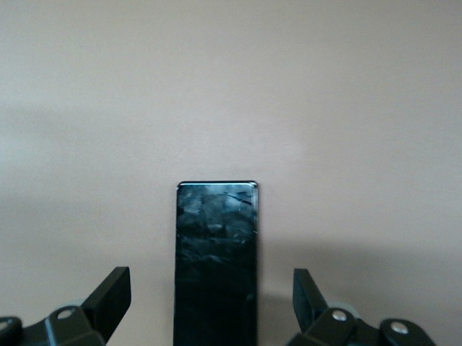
The forward distance from the fingertips along the gripper's pointing direction to the long slim black phone @ <216, 260> is 69 mm.
